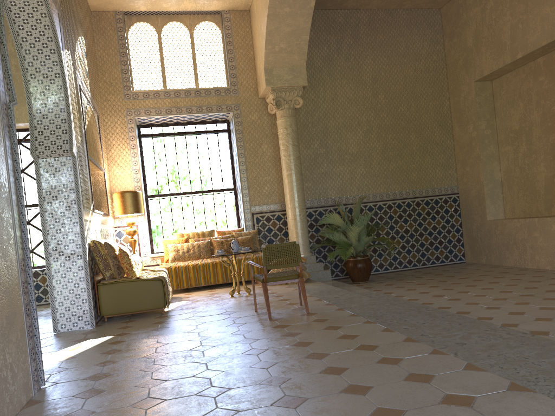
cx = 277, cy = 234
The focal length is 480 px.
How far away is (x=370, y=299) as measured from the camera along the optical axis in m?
8.67

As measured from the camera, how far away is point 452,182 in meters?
15.7

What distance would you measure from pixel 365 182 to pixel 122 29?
8.40 meters

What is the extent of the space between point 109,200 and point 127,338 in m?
6.42

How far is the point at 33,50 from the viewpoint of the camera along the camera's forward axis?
8150 millimetres

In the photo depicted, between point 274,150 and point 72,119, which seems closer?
point 72,119

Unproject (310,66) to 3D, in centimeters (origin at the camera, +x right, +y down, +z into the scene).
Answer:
(102, -517, 1471)

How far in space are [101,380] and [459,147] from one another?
13.6 meters

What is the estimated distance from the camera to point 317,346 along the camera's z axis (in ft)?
18.9

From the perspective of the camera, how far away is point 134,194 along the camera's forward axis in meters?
12.5

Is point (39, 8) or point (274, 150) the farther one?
point (274, 150)

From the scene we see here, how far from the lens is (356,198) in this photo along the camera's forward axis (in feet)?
49.2

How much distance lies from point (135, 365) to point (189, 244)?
25.1ft

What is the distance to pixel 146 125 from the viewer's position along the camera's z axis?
47.9 ft

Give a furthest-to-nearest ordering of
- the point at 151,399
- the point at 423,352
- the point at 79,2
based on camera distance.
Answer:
the point at 79,2, the point at 423,352, the point at 151,399

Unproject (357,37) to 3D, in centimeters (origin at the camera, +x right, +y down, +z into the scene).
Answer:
(252, -620, 1503)

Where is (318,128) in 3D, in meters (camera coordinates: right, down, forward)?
(1.26, -3.27, 14.75)

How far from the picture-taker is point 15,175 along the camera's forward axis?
518 centimetres

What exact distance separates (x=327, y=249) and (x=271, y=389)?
10554 mm

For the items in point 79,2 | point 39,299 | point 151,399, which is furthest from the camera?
point 39,299

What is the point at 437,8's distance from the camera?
15.6 m

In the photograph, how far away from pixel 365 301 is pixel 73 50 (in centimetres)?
767

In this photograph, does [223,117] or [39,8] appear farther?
[223,117]
